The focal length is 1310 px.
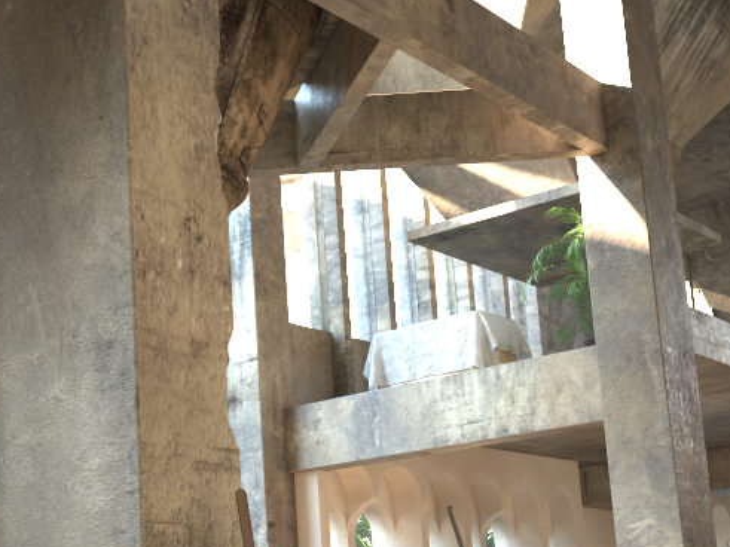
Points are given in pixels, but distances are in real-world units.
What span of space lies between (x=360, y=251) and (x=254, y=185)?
133ft

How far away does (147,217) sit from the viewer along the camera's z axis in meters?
5.65

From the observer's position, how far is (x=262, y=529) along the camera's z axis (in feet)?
44.9

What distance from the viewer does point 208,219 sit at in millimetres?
5973

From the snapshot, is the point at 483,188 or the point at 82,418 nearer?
the point at 82,418

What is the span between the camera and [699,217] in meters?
24.2

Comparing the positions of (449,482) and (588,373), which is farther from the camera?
(449,482)

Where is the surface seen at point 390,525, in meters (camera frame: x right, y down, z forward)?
(0.31, 3.06, 15.67)

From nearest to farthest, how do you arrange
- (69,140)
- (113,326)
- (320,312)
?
(113,326) < (69,140) < (320,312)

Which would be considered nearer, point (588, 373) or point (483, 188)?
point (588, 373)

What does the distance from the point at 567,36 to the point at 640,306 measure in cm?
275

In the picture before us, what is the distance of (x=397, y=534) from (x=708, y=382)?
4.28 m

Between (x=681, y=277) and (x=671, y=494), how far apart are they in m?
2.12

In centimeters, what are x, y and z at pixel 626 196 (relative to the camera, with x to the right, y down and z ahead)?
(233, -67, 1190)

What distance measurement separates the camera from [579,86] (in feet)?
38.8

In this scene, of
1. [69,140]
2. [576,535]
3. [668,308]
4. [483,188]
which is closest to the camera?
[69,140]

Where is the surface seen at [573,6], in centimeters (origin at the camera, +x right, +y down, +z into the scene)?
(194, -248, 1262)

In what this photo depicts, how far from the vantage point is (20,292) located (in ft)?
19.5

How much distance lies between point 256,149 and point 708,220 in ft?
51.9

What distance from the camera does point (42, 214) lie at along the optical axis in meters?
5.94

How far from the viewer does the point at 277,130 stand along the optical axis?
12.0 meters

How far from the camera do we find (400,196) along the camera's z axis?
56669mm

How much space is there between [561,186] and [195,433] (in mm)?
10299
